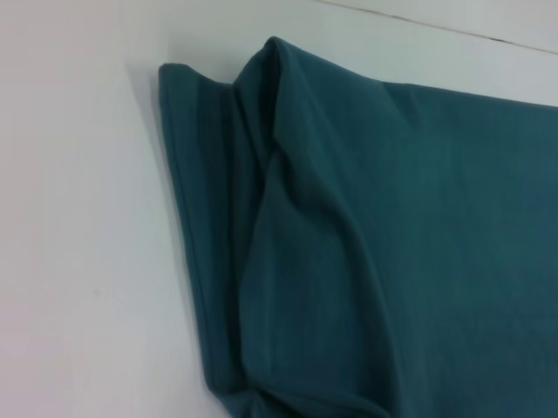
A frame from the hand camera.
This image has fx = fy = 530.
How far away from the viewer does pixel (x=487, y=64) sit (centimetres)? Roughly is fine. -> About 41 cm
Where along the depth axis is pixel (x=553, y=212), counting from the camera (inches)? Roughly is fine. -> About 14 in
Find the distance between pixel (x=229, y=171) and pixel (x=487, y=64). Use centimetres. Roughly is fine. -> About 27 cm
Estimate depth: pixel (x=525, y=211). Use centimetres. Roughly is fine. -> About 34 cm
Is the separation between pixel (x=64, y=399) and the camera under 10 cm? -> No
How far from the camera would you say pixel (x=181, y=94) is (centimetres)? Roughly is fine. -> About 25 cm
